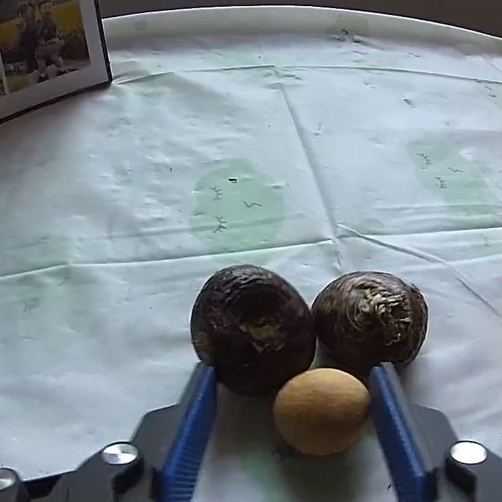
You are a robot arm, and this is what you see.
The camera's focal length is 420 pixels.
1. Looking at the small tan fruit @ (321, 410), how wide is it? Tell me briefly.
About 2.7 cm, judging by the image.
2. How far apart, point to point, are the table @ (466, 150) and the small tan fruit @ (321, 410)? Tell me briefly.
20.6 cm or so.
3. From where the camera stands, is the small tan fruit @ (321, 410) or the table @ (466, 150) closer? Tell me briefly.
The closer one is the small tan fruit.
